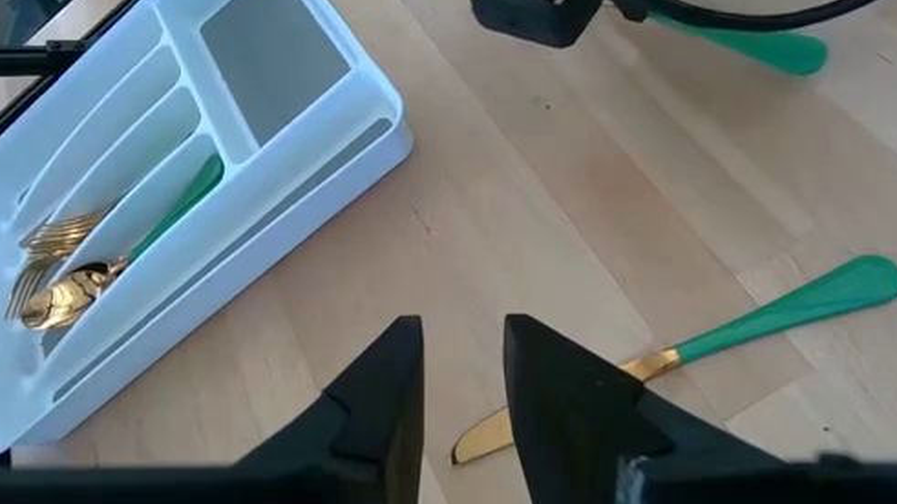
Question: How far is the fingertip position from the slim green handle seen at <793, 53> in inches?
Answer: Straight-line range from the fingertips to the slim green handle seen at <793, 53>: 12.4 inches.

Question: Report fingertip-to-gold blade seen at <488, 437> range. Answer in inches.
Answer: Distance from the claw tips to the gold blade seen at <488, 437> is estimated at 9.1 inches.

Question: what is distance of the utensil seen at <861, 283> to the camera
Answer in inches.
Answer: The utensil seen at <861, 283> sits 10.6 inches from the camera.

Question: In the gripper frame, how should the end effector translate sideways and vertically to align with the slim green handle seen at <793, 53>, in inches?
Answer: To line the gripper up with the slim green handle seen at <793, 53> in its own frame, it should move 7.8 inches right and 1.6 inches up.

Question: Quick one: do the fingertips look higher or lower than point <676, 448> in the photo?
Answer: In the photo, the fingertips appear higher than point <676, 448>.

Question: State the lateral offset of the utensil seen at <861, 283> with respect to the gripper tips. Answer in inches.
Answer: Taken left-right from the claw, the utensil seen at <861, 283> is located 7.7 inches right.

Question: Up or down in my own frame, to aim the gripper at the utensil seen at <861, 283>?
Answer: In the gripper's own frame, pointing straight at the utensil seen at <861, 283> requires the gripper to move down.

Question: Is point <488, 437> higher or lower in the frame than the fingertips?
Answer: In the frame, point <488, 437> appears lower than the fingertips.

